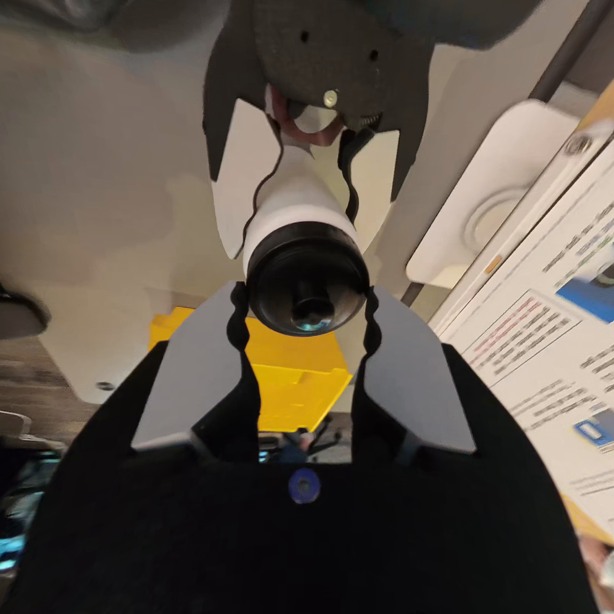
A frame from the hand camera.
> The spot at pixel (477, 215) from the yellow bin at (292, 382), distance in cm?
45.0 centimetres.
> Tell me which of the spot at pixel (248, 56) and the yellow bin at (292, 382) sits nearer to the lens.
The spot at pixel (248, 56).
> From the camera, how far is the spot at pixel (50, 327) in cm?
41.2 centimetres.
